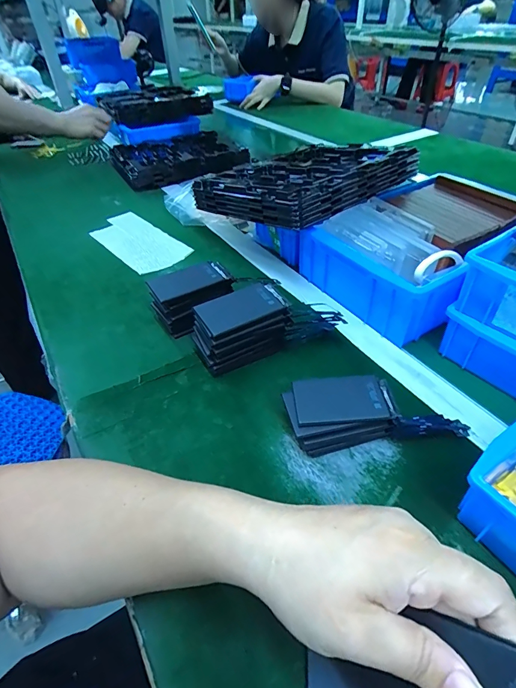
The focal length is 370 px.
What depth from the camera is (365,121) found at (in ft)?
3.998

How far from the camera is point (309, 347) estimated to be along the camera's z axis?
0.420 meters

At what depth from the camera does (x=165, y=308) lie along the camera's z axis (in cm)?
40.6

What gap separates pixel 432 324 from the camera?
43.1 cm

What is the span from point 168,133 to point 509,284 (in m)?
0.911

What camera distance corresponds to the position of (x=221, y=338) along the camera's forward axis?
1.126 ft

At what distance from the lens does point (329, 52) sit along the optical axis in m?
1.396

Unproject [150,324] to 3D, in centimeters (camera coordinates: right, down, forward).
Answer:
(-13.5, -2.4, 46.3)

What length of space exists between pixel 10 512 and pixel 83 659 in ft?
0.949

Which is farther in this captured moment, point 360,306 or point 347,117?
point 347,117

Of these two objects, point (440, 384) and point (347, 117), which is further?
point (347, 117)

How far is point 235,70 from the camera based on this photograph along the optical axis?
1692 millimetres

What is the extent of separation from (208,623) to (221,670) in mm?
25

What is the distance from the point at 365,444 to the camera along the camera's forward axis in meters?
0.331

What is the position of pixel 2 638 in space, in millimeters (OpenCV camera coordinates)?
(-538, 620, 781)

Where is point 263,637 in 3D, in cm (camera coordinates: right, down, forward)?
(0.3, 18.4, 23.3)

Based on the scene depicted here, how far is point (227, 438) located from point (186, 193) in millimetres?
502

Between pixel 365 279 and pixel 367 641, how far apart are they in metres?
0.342

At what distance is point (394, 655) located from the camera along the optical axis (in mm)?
146

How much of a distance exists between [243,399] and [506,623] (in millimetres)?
257

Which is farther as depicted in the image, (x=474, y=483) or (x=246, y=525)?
(x=474, y=483)

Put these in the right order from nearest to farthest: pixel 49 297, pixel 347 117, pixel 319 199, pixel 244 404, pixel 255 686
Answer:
pixel 255 686
pixel 244 404
pixel 319 199
pixel 49 297
pixel 347 117

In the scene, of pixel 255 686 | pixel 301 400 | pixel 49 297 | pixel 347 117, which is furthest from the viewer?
pixel 347 117
